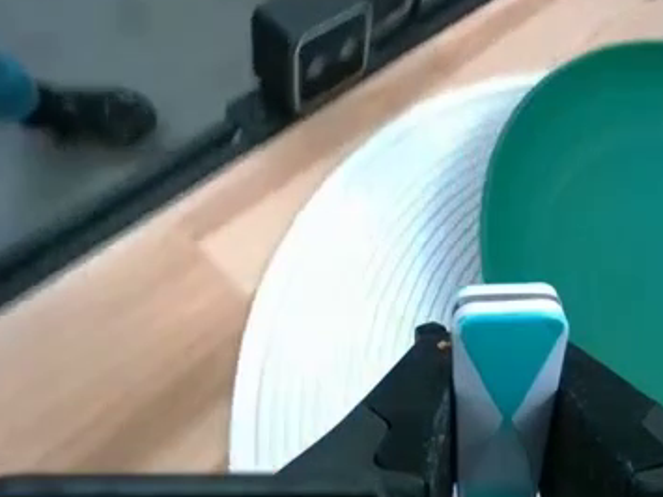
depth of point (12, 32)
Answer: 1.388 metres
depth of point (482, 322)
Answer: 0.079 metres
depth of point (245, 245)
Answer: 0.276 metres
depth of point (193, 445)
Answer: 0.240 metres
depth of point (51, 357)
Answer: 0.253 metres
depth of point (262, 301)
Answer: 0.264 metres
